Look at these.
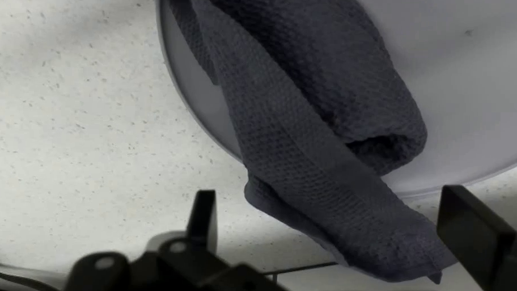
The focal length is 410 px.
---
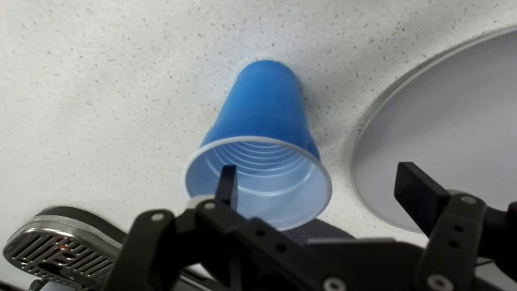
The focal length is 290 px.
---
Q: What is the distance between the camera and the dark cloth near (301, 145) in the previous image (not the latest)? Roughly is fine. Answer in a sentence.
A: From the lens, the dark cloth near (301, 145) in the previous image (not the latest) is about 21 cm away.
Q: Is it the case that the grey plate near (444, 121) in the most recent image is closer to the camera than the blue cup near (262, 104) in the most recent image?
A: Nope.
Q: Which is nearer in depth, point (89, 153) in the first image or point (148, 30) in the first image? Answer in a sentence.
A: The nearer to the camera, of point (89, 153) in the first image and point (148, 30) in the first image, is point (148, 30) in the first image.
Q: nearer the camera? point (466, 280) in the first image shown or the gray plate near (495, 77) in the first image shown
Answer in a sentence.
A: In the comparison between point (466, 280) in the first image shown and the gray plate near (495, 77) in the first image shown, the closer to the camera is the gray plate near (495, 77) in the first image shown.
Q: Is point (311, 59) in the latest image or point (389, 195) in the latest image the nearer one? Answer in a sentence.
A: Checking point (311, 59) in the latest image against point (389, 195) in the latest image, the one with less depth is point (311, 59) in the latest image.
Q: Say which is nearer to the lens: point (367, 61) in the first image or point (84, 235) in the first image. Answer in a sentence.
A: Point (367, 61) in the first image and point (84, 235) in the first image differ in depth, and the closer of them is point (367, 61) in the first image.
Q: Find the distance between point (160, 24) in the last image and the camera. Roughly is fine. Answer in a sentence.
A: The distance from the camera to point (160, 24) in the last image comes out to 24 cm.
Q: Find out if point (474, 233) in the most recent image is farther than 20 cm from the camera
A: Nope.
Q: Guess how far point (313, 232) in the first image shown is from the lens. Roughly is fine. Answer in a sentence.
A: Point (313, 232) in the first image shown is at a depth of 26 cm.
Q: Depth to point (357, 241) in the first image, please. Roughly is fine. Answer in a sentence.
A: Measured from the camera, point (357, 241) in the first image is 27 cm away.
